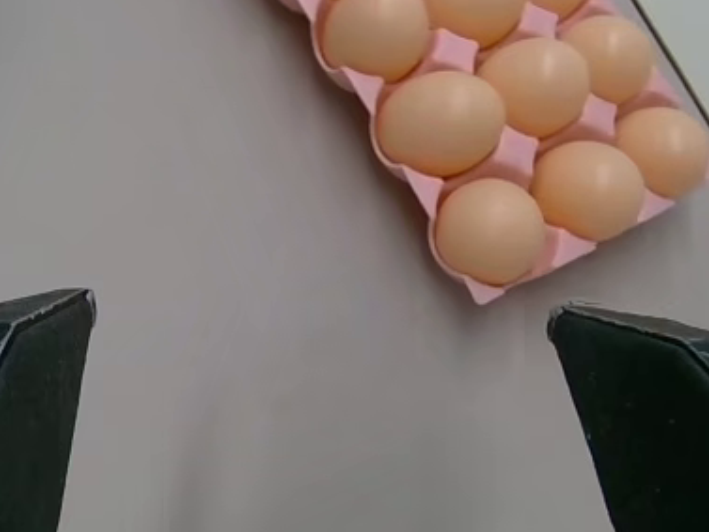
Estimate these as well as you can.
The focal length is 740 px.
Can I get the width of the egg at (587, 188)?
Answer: 40 millimetres
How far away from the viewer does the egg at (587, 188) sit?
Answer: 274 millimetres
